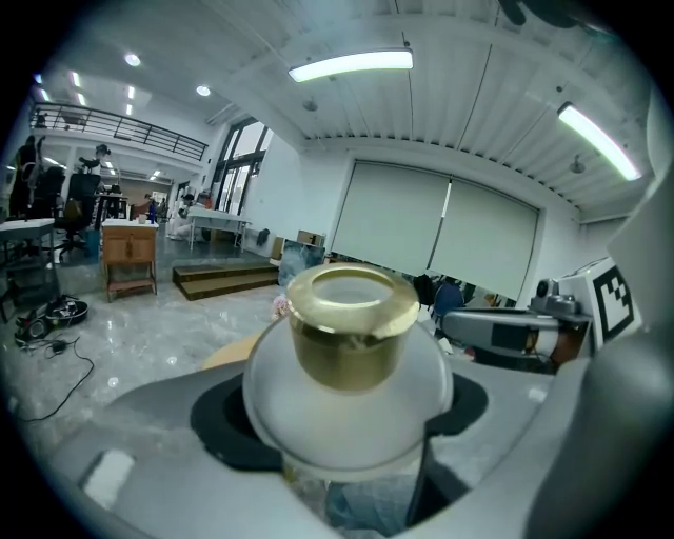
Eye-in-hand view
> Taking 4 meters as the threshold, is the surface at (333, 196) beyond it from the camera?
no
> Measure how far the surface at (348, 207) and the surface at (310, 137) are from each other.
approx. 1.62 meters
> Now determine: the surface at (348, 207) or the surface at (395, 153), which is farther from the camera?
the surface at (348, 207)
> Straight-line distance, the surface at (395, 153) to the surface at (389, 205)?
approx. 0.84 meters
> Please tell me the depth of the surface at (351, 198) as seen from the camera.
approx. 2.59 meters
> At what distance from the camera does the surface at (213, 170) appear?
approx. 4.43 meters
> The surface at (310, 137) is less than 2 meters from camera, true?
no
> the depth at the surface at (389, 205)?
approx. 2.38 meters
